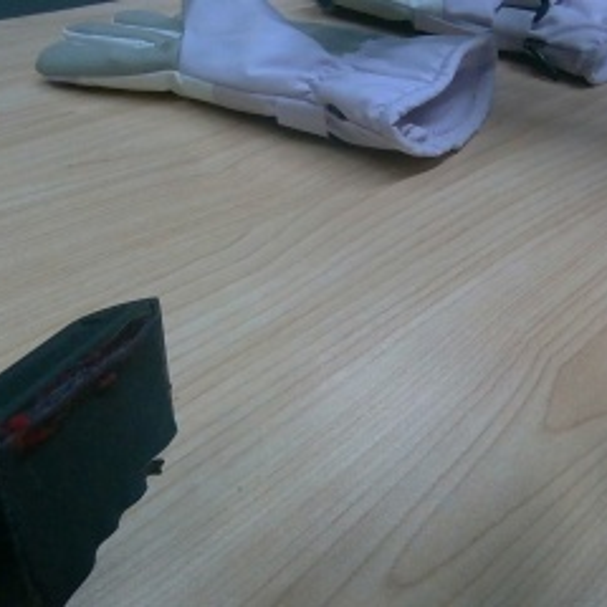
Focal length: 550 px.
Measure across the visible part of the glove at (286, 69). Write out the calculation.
Actual span ≈ 23.6 cm
Opposite edges: (64, 34), (489, 102)
Span in the image = sqrt((489 - 64)^2 + (102 - 34)^2) = 430 px
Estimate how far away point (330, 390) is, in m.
0.157
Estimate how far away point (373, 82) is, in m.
0.243
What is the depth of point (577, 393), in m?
0.159
